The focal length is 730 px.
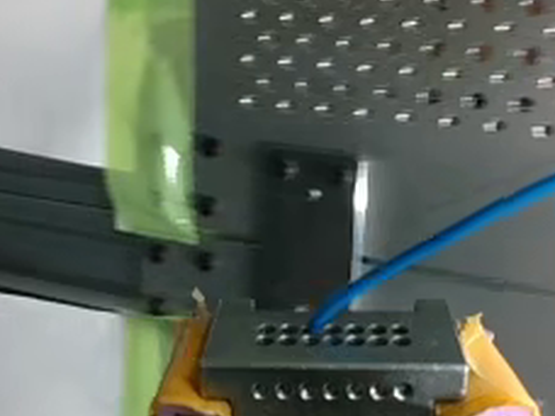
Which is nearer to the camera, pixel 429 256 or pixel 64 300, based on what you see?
pixel 429 256

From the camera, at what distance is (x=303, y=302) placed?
0.362 meters

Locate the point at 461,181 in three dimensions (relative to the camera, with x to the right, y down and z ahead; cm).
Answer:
(8.2, -1.2, 32.4)

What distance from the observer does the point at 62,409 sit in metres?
0.444

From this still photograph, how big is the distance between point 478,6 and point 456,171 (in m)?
0.071

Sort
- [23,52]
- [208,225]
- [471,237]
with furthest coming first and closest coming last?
[23,52] → [208,225] → [471,237]

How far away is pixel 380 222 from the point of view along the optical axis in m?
0.343

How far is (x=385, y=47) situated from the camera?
1.082ft

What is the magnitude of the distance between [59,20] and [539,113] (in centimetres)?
25.4

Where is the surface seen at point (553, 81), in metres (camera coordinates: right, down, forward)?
(0.115, -0.053, 0.302)

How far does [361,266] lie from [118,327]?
0.151 meters

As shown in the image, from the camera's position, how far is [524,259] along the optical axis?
1.040 feet

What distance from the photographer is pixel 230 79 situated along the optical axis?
0.364 m

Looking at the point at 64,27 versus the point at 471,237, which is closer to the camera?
the point at 471,237

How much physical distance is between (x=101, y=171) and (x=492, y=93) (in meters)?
0.216

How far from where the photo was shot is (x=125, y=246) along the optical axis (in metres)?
0.413

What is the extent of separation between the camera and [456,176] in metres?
0.325

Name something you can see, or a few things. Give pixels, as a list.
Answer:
- grey connector [329,351]
